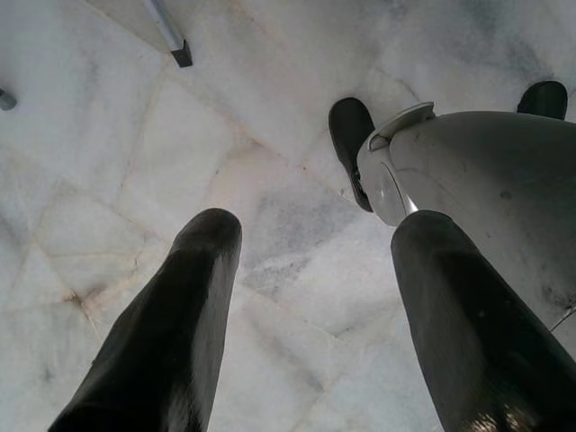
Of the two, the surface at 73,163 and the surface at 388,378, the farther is the surface at 388,378.
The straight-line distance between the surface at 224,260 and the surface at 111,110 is 24.1 inches.
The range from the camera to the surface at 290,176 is 24.3 inches.
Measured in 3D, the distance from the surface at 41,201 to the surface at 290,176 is 18.0 inches.
